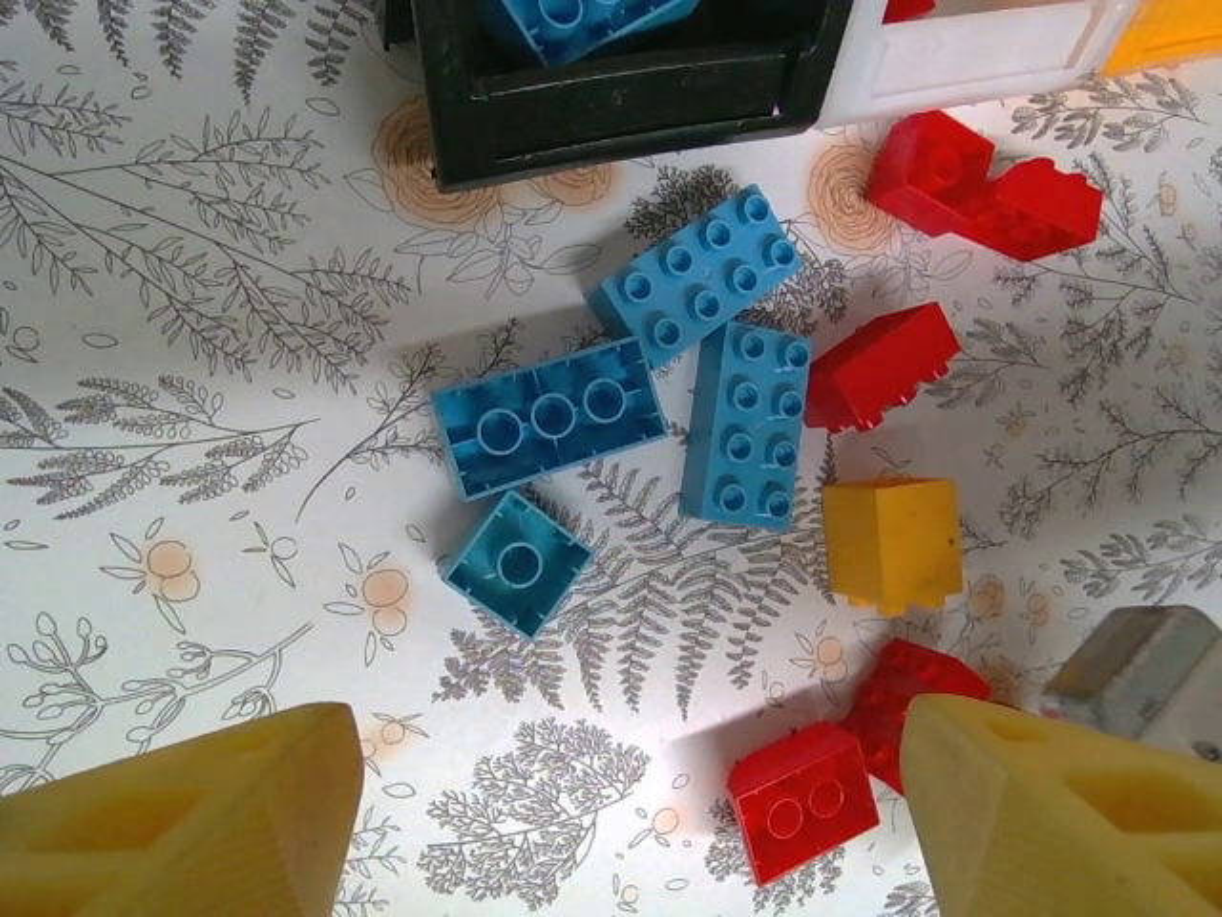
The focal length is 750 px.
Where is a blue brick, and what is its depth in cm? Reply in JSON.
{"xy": [694, 281], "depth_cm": 23.0}
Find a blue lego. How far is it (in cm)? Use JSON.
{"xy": [520, 564], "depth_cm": 21.5}
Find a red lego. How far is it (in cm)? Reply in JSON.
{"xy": [804, 797], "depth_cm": 24.1}
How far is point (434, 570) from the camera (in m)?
0.225
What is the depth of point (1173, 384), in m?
0.322
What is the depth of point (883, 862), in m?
0.274
